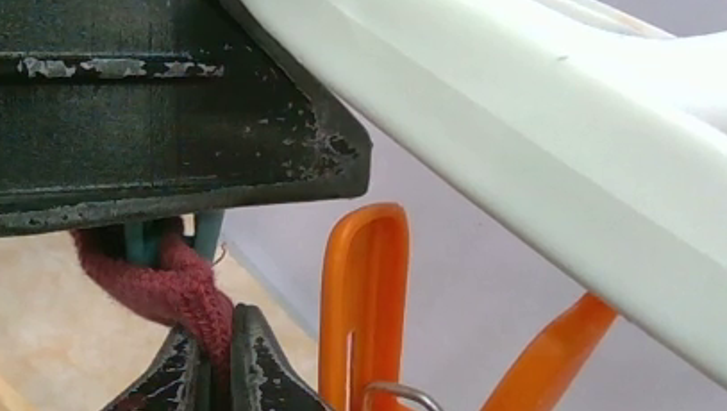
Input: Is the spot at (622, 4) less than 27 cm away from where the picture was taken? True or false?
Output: false
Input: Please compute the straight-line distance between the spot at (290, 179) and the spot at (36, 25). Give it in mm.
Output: 49 mm
